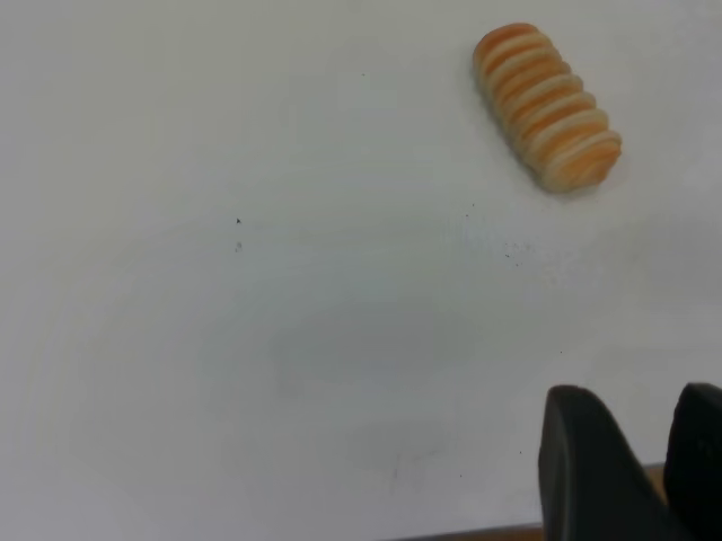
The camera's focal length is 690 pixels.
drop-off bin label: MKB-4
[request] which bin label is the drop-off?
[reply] MKB-4
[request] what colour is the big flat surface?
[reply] white to pale grey
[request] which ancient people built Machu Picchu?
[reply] The Inca built Machu Picchu.
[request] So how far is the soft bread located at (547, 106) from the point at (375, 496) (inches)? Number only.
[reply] 11.3
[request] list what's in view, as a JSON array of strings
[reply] ["ridged bread-like item", "white tabletop", "black gripper fingers"]
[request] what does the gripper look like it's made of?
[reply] It looks like dark plastic or rubber.
